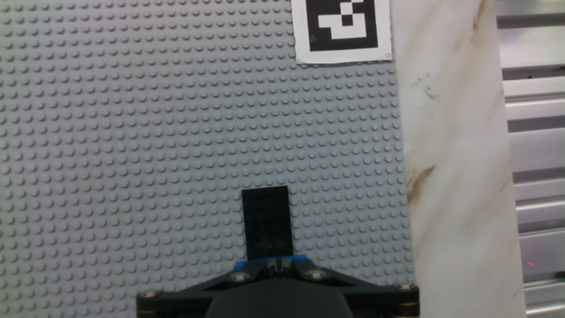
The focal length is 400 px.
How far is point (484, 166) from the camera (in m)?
0.30
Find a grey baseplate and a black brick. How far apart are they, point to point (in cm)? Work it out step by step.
Grey baseplate: at (132, 132), depth ≈ 26.5 cm
Black brick: at (267, 223), depth ≈ 27.4 cm
Difference in the image plane ≈ 10.9 cm
Depth difference = 27.4 − 26.5 = 0.9 cm
Straight-line distance = √(difference in the image plane² + depth difference²) = √(10.9² + 0.9²) = 10.9 cm
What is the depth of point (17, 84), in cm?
25.8
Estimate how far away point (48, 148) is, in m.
0.26
